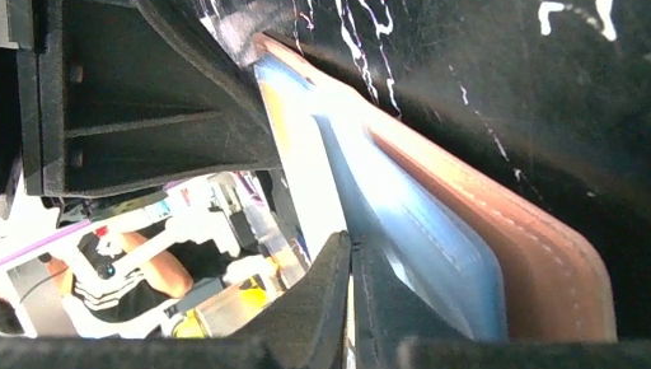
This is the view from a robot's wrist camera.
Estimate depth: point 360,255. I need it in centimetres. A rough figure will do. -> The camera is 12 centimetres from point 360,255.
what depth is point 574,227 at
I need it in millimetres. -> Close to 68 millimetres.
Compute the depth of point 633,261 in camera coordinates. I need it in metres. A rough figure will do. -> 0.06 metres.
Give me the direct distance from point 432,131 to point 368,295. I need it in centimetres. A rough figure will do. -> Around 3 centimetres, point to point.
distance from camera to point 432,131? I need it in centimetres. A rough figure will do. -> 10 centimetres, roughly.
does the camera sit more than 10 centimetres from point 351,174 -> yes
